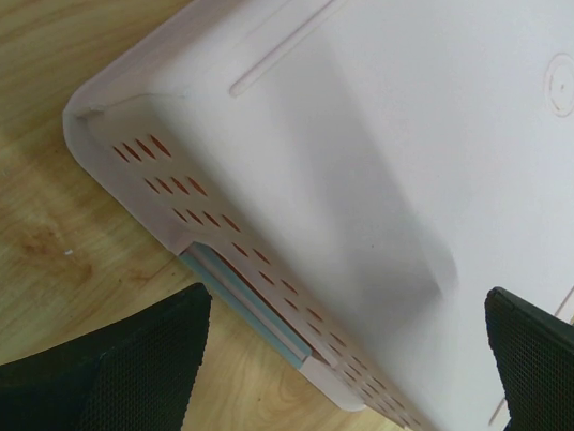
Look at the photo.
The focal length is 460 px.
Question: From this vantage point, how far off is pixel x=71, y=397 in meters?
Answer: 0.080

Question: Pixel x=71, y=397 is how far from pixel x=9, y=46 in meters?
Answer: 0.133

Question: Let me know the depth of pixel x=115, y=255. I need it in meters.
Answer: 0.187

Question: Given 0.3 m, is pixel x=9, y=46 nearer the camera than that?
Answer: yes

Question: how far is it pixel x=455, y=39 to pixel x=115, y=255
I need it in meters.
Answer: 0.146

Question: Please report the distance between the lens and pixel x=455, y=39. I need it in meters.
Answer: 0.147

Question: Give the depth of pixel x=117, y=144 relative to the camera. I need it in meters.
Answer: 0.158

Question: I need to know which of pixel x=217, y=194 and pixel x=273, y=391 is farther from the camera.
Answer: pixel x=273, y=391

